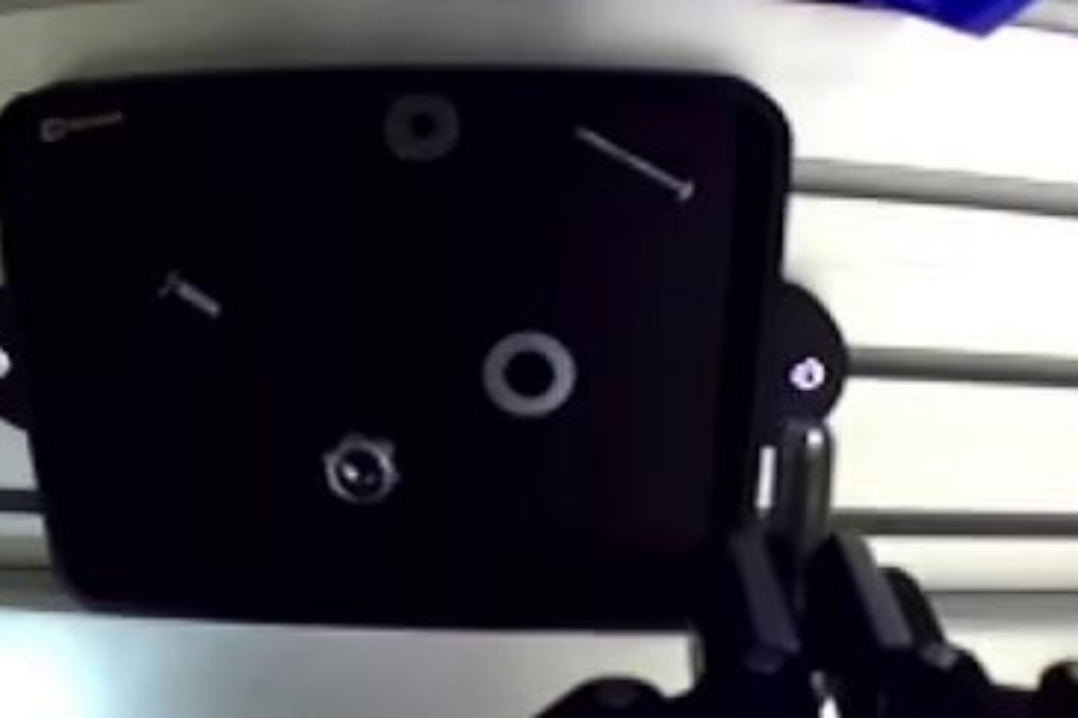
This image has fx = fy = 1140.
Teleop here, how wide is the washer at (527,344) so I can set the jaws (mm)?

Roughly 24 mm.

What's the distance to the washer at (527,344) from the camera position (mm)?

Roughly 290 mm.

